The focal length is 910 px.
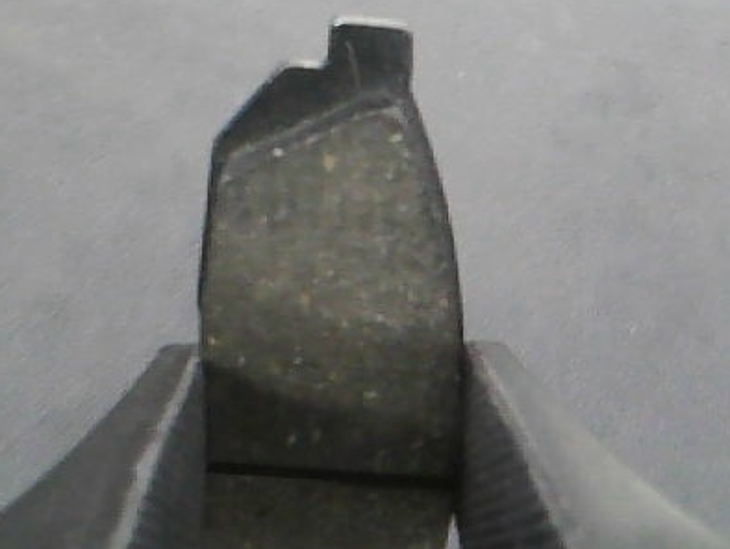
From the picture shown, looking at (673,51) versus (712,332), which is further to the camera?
(673,51)

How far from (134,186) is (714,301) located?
27.9cm

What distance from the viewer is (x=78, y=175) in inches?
17.49

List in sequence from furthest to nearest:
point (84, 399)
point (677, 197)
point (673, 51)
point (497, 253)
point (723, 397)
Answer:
point (673, 51) → point (677, 197) → point (497, 253) → point (723, 397) → point (84, 399)

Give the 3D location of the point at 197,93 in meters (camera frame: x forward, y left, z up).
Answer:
(0.495, 0.092, 0.099)

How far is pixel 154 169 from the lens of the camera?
0.453 m

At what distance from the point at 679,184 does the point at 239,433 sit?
0.416 metres

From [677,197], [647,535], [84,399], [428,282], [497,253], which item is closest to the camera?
[647,535]

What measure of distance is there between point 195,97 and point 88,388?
189mm

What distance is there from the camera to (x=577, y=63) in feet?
1.809

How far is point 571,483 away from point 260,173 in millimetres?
50

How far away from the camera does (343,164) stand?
11.3cm

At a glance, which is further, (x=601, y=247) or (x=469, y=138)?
(x=469, y=138)

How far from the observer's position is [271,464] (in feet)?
0.397

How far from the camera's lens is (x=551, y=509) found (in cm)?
8.6

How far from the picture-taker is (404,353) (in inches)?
4.68

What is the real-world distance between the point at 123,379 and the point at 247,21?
261 millimetres

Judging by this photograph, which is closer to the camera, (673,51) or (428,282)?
(428,282)

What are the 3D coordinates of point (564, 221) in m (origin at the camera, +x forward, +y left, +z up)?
(0.460, -0.098, 0.026)

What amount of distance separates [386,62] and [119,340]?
0.973 feet

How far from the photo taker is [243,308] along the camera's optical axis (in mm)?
115

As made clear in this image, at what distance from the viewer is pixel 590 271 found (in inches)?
17.30

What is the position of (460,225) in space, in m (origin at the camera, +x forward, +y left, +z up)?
(0.450, -0.046, 0.024)
